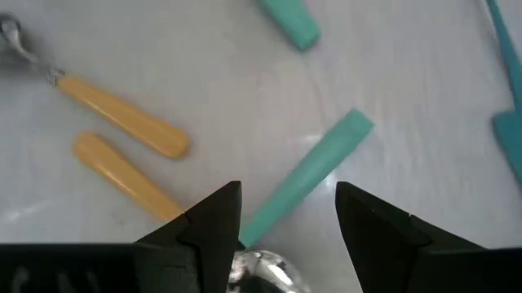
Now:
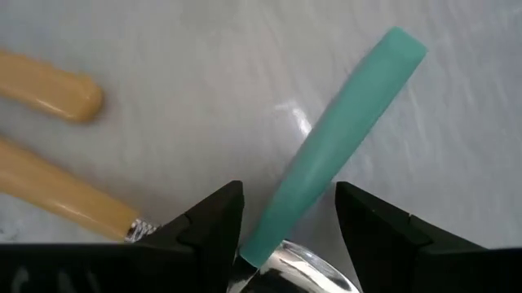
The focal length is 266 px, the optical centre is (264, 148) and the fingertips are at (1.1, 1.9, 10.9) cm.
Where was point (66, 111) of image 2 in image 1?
[163, 150]
